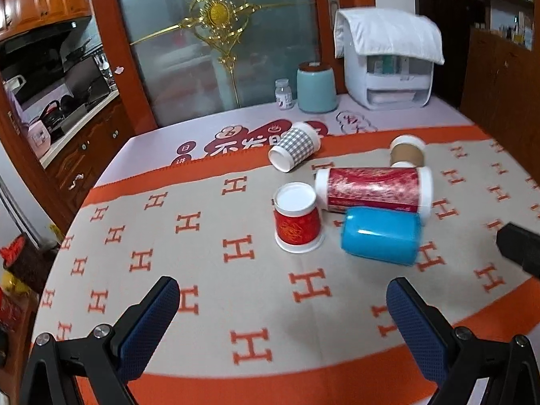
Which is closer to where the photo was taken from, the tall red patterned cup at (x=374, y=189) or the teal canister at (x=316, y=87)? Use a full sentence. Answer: Out of the tall red patterned cup at (x=374, y=189) and the teal canister at (x=316, y=87), closest to the camera is the tall red patterned cup.
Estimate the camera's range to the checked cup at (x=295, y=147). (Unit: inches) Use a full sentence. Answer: The checked cup at (x=295, y=147) has a depth from the camera of 17.5 inches.
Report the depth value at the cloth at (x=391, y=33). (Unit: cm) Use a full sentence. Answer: In camera coordinates, the cloth at (x=391, y=33) has a depth of 46.0 centimetres.
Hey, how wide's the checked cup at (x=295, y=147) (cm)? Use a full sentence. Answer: The estimated width of the checked cup at (x=295, y=147) is 6.5 centimetres.
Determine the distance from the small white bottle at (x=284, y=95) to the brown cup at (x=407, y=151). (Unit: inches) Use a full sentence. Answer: The estimated distance from the brown cup at (x=407, y=151) to the small white bottle at (x=284, y=95) is 16.6 inches.
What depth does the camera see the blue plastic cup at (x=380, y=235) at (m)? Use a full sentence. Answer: Relative to the camera, the blue plastic cup at (x=380, y=235) sits at a depth of 0.282 metres.
